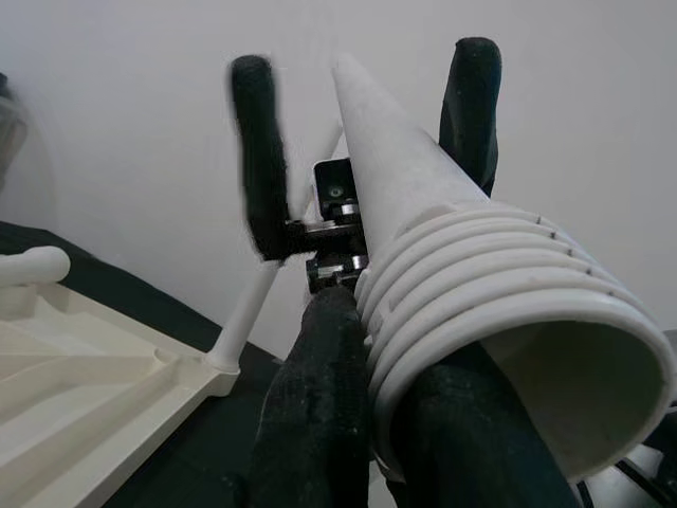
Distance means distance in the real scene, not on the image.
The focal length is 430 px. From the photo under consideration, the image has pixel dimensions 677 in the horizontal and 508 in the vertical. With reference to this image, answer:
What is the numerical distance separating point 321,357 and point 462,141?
10.0 centimetres

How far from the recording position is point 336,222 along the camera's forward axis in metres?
0.17

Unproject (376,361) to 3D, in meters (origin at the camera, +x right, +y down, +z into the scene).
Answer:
(0.005, 0.017, 0.067)

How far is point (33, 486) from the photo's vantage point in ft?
0.76

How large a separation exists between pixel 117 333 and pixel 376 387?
46.5 centimetres

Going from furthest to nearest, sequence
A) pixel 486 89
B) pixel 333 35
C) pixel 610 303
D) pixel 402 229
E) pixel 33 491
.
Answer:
pixel 333 35, pixel 33 491, pixel 486 89, pixel 402 229, pixel 610 303

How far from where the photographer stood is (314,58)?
2.163ft

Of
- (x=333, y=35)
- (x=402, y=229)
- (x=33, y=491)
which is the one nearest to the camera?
(x=402, y=229)

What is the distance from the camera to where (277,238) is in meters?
0.16

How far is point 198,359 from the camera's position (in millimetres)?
466

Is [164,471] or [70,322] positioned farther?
[70,322]

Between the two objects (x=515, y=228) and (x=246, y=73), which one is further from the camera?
(x=246, y=73)

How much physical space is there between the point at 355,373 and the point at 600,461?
0.155 feet

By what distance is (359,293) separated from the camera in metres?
0.08

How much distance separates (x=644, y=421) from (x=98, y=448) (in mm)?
313

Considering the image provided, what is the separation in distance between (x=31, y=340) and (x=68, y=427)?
123mm

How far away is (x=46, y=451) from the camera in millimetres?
261

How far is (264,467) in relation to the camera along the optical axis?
0.199 feet

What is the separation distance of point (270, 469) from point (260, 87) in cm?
11.2

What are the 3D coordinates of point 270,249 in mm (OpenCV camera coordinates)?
(-27, -2, 160)

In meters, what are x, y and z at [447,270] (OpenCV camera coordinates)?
(0.016, 0.002, 0.064)

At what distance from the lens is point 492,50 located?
131 millimetres
